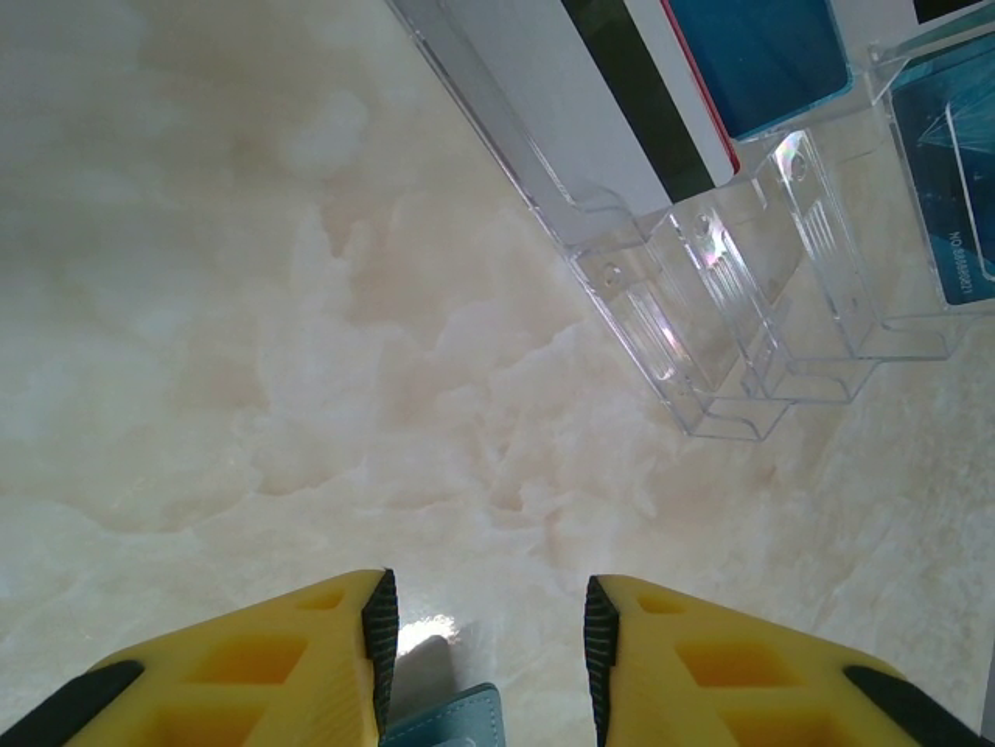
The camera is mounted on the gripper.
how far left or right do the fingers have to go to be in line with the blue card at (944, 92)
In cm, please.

Roughly 12.4 centimetres to the right for the blue card at (944, 92).

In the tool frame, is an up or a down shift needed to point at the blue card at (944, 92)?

In gripper coordinates, pointing straight at the blue card at (944, 92) requires the gripper to move up.

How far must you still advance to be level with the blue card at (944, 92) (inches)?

About 4.6 inches.

